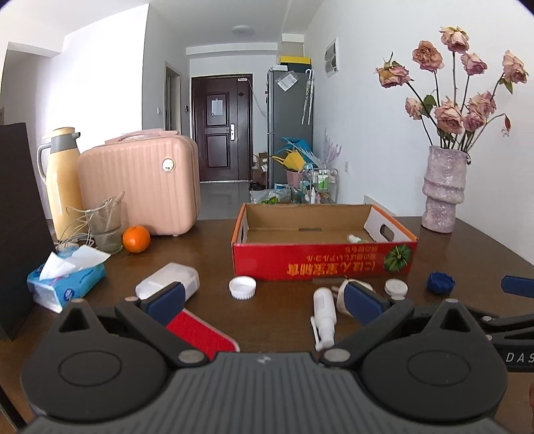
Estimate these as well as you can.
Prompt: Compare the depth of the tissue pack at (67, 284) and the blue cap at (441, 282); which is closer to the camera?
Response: The tissue pack.

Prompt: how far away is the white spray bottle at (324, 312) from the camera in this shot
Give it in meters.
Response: 0.296 meters.

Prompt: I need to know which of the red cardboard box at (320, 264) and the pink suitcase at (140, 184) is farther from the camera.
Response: The pink suitcase.

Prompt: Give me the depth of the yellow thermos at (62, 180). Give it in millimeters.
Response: 487 millimeters.

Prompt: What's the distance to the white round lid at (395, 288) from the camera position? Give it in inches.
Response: 14.1 inches.

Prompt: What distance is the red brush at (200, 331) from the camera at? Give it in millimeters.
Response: 261 millimeters.

